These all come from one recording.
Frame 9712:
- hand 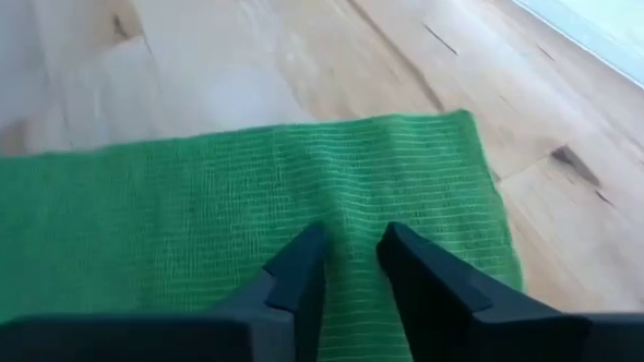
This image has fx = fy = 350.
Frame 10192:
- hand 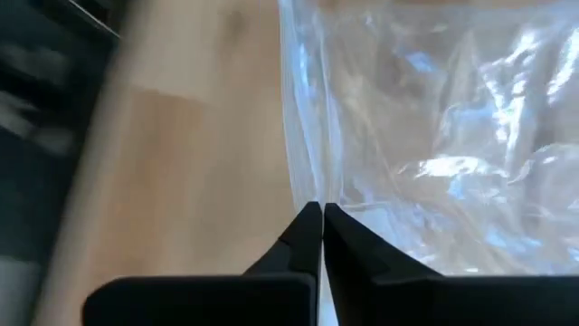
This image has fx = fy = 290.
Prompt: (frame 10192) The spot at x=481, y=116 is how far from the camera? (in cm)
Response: approx. 15.2 cm

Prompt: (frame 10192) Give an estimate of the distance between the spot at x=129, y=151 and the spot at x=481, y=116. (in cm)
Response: approx. 18.8 cm

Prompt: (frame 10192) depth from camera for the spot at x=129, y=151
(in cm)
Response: approx. 15.7 cm

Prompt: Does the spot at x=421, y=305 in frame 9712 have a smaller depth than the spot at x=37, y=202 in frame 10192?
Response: yes

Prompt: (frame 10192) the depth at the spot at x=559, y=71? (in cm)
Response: approx. 15.3 cm

